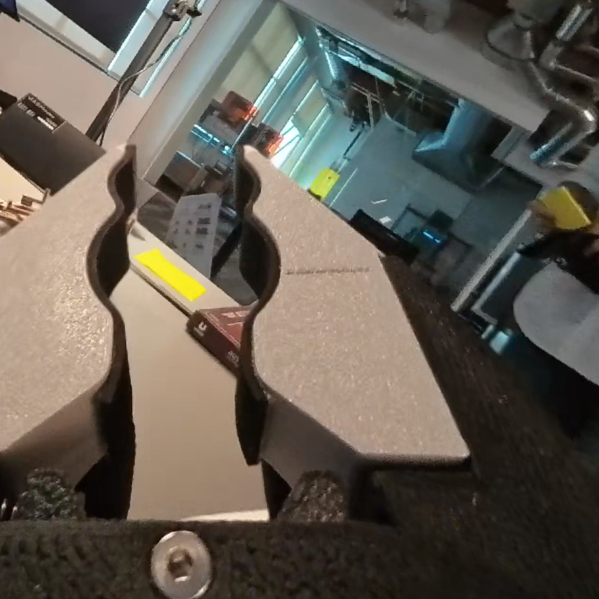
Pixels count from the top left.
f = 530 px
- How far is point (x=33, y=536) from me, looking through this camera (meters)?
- Approximately 0.053 meters.
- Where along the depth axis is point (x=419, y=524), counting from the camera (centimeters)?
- Approximately 6.7 centimeters.
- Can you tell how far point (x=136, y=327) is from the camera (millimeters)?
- Approximately 392 millimeters.
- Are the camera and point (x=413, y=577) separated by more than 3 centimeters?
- Yes.
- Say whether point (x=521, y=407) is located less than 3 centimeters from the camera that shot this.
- No.
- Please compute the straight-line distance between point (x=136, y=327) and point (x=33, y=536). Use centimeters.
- Approximately 35.3 centimeters.
